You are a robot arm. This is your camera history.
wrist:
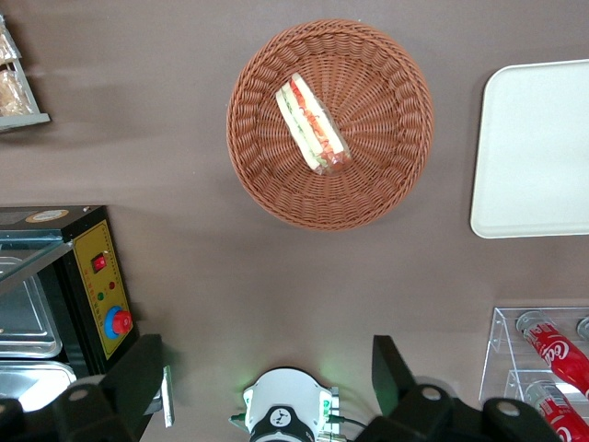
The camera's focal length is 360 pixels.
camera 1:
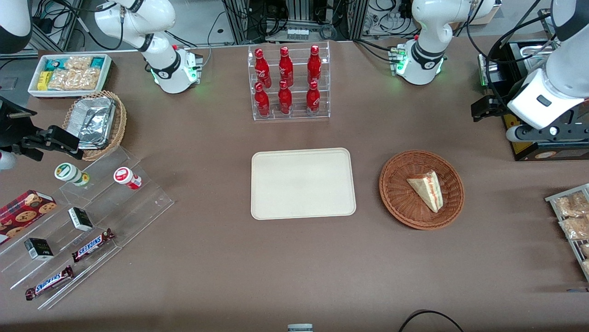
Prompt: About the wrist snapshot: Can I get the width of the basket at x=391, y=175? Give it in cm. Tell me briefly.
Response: 29.0 cm, roughly.

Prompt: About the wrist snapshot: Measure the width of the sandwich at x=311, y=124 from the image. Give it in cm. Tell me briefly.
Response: 5.3 cm, roughly.

